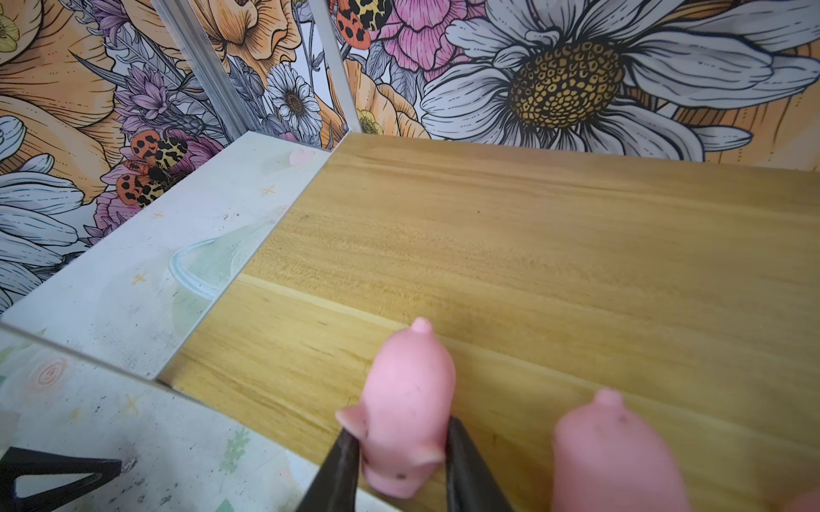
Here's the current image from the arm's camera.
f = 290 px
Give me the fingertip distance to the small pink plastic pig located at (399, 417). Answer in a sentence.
Right now, the small pink plastic pig located at (399, 417) is 0.7 inches from the gripper tips.
